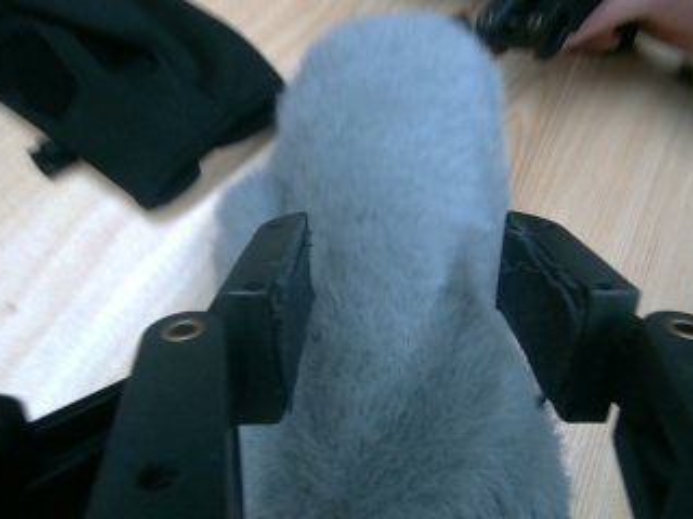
- Based on this photo, what's the distance between the spot at column 206, row 61 and the spot at column 265, row 143? I need it in cm.
- about 4.1 centimeters
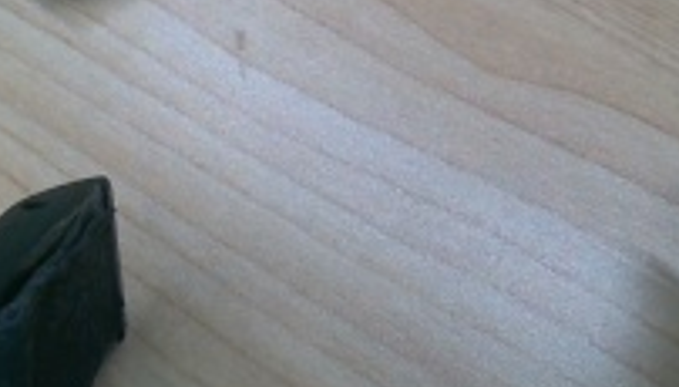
- Based on this photo, what's the distance between the spot at column 341, row 106 and the spot at column 42, row 307? I need it in cm.
- about 6.3 centimeters
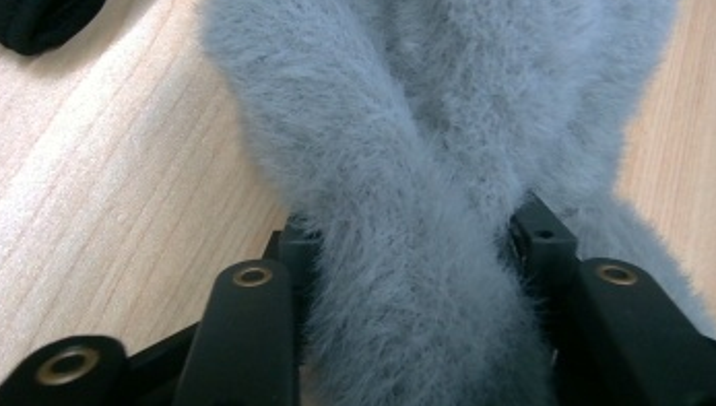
- Based on this photo, what's the distance between the spot at column 133, row 291 and the spot at column 704, row 203? I need it in cm.
- about 18.9 centimeters
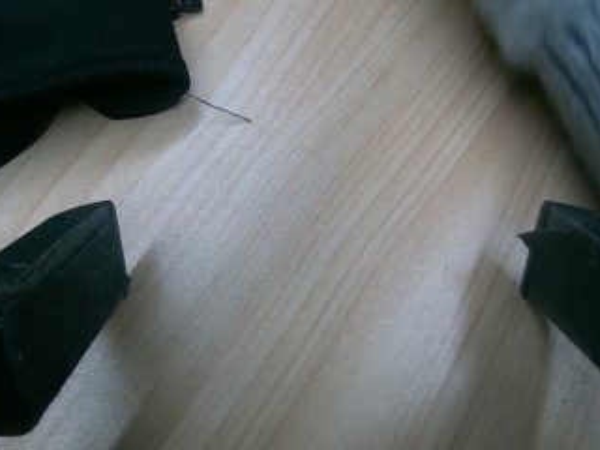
- Based on this photo, what's the distance between the spot at column 263, row 66 and the spot at column 72, row 47? I need it in cm.
- about 5.0 centimeters
